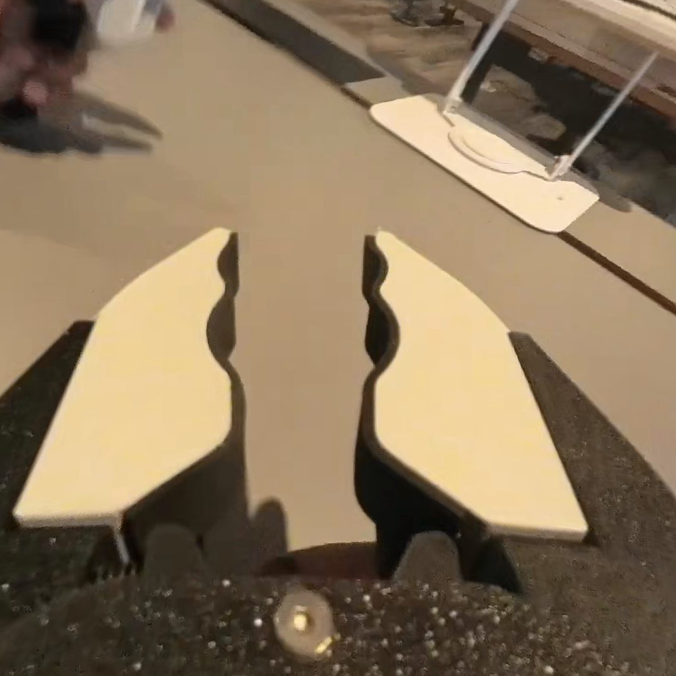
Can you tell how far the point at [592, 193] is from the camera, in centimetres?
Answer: 53.6
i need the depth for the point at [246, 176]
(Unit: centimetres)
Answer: 36.1
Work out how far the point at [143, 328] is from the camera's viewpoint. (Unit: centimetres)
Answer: 8.8
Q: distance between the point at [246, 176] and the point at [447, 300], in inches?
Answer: 11.8
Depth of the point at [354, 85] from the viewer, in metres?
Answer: 0.543
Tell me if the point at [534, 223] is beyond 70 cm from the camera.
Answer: nope
